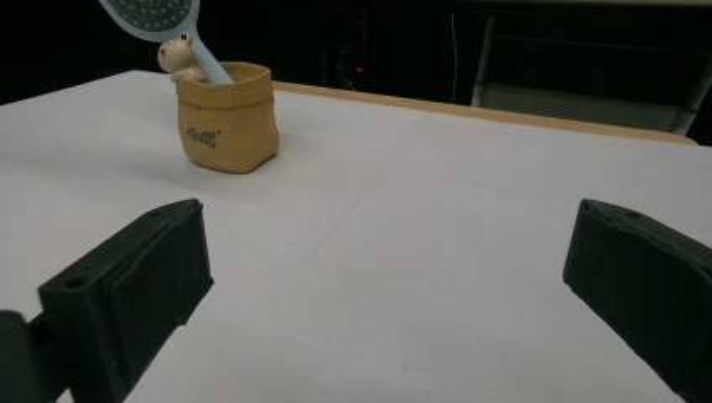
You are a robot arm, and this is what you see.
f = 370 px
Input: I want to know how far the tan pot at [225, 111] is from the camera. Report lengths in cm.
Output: 28.0 centimetres or so.
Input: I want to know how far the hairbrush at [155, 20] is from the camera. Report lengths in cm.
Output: 28.2 centimetres or so.
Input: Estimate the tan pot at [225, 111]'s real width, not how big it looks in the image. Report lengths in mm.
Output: 77 millimetres, roughly.
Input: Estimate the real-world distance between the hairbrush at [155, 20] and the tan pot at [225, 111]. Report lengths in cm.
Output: 9.1 centimetres
